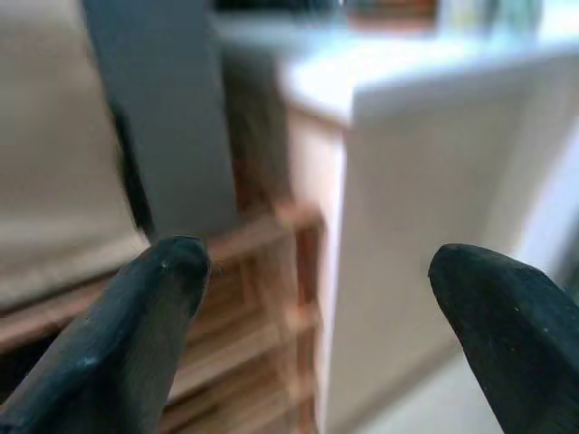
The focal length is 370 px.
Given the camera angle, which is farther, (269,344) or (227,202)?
(269,344)

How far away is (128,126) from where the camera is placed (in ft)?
0.945

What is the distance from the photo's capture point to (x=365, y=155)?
0.411m

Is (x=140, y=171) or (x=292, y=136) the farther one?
(x=292, y=136)

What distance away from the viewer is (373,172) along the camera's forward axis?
43.4cm

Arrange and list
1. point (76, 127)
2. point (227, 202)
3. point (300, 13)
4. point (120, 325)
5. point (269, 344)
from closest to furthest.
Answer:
point (120, 325) < point (76, 127) < point (227, 202) < point (269, 344) < point (300, 13)

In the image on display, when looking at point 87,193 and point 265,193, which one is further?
point 265,193

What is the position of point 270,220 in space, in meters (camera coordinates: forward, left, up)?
(0.440, 0.026, -0.005)

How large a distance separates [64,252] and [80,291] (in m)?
0.052

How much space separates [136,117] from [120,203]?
0.244 ft

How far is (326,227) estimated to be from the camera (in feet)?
1.519

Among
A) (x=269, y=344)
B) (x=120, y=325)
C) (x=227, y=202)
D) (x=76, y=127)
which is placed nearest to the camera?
(x=120, y=325)

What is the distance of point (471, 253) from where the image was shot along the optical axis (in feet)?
0.284

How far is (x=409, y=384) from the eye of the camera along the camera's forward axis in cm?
89.2

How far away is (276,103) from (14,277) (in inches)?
11.92

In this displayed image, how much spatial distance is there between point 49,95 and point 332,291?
399 mm

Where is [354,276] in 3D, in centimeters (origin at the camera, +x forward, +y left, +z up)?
(52.8, -8.9, -8.6)

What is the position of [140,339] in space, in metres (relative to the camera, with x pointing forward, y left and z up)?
(0.063, 0.026, -0.021)

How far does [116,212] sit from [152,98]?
0.331ft

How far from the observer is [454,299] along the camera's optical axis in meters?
0.090

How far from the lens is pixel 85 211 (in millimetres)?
298

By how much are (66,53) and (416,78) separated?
310 mm

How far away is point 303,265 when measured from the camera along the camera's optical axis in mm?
513
